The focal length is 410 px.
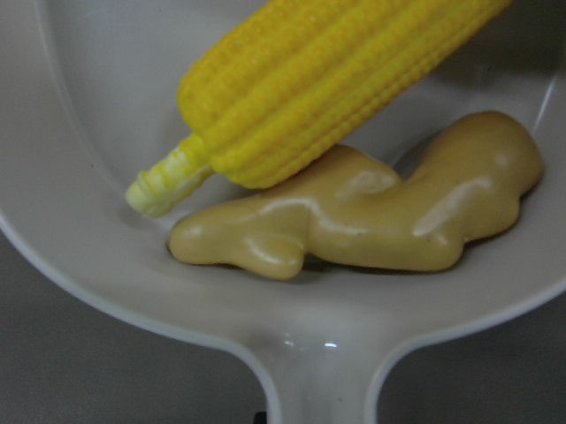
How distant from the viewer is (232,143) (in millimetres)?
130

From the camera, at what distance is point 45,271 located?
11.8 centimetres

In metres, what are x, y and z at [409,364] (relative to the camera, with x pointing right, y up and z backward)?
(0.057, -0.068, -0.186)

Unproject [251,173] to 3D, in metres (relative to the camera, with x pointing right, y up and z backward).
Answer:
(-0.011, 0.014, -0.136)

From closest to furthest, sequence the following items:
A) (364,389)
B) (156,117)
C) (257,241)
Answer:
(364,389)
(257,241)
(156,117)

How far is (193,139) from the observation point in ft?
0.450

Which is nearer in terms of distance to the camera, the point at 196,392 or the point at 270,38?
the point at 270,38

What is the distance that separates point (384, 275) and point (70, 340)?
14.2cm

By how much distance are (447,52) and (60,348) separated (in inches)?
7.77

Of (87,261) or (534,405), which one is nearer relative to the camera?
(87,261)

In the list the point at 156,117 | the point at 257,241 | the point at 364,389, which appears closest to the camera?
the point at 364,389

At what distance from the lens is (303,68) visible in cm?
12.3

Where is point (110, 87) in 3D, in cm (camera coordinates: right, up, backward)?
(-7.0, 5.2, -16.7)

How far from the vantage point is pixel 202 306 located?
12.8cm

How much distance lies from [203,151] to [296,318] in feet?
0.206

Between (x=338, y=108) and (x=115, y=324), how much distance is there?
5.34 inches

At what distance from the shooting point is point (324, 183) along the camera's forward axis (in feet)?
0.469

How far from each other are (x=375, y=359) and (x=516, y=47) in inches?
5.21

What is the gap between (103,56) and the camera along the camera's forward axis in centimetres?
16.6

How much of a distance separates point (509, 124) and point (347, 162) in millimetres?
58

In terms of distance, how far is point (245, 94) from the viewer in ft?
0.411

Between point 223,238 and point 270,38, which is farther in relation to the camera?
point 223,238

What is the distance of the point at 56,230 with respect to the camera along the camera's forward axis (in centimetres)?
13.0
